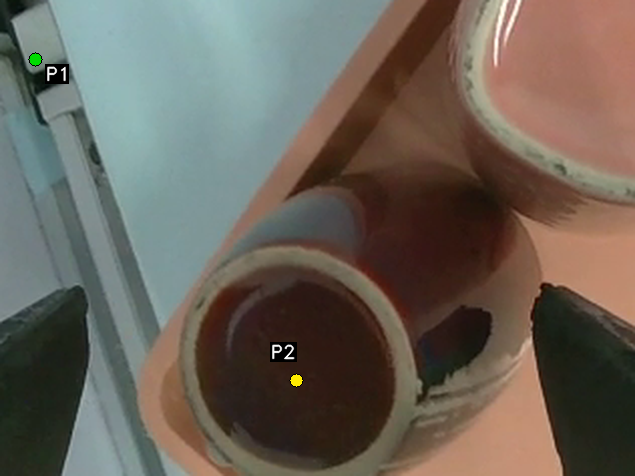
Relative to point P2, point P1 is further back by 15 cm.
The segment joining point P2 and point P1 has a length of 20 cm.
